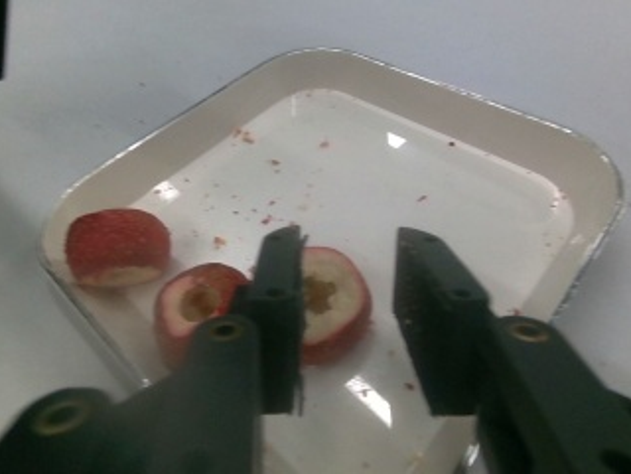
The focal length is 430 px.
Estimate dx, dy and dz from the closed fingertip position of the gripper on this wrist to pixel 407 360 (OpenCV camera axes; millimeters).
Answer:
(18, 28, 7)

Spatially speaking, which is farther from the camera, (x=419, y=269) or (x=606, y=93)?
(x=606, y=93)

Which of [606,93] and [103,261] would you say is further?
[606,93]

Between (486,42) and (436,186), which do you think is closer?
(436,186)

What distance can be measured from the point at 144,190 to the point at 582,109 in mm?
186

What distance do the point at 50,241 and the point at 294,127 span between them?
10.5cm

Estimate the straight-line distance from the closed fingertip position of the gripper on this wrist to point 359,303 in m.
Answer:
0.011

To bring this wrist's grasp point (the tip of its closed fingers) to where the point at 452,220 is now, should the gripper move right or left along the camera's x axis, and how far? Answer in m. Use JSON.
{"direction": "right", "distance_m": 0.039}

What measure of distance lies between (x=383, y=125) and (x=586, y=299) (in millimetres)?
100

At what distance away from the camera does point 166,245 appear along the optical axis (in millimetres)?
133

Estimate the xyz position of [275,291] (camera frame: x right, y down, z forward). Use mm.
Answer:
(-7, 9, 75)

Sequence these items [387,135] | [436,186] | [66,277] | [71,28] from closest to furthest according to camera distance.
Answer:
1. [66,277]
2. [436,186]
3. [387,135]
4. [71,28]

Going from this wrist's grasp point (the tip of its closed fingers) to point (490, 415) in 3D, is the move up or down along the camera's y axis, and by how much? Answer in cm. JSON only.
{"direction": "down", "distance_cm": 2.1}

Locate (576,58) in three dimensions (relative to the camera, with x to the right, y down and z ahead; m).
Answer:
(0.125, -0.086, 0.205)

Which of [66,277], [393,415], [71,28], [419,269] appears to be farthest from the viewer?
[71,28]

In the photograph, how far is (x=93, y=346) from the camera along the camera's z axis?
0.438ft

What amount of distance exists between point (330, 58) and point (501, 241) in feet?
0.378

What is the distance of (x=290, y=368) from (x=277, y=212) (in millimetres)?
90

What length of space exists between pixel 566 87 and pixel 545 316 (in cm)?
12.4

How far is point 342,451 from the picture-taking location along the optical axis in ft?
0.351

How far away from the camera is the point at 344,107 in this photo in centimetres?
19.3

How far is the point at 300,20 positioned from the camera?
0.257m

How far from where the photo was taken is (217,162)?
7.01 inches

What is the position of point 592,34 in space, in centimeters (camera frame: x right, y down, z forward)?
(14.0, -10.2, 21.6)

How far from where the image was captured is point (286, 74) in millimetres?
200

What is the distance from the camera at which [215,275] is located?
11.9cm

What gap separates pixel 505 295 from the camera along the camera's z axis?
0.128m
